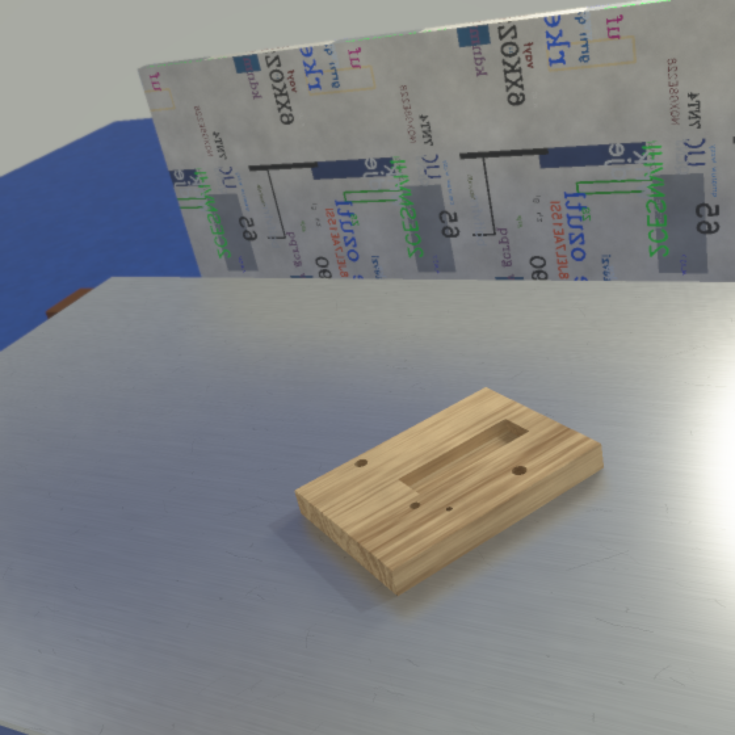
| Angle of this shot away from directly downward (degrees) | 63 |
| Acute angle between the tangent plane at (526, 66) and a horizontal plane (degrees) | 90 |
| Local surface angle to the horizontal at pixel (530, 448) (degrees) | 0 |
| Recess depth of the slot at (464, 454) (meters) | 0.01 |
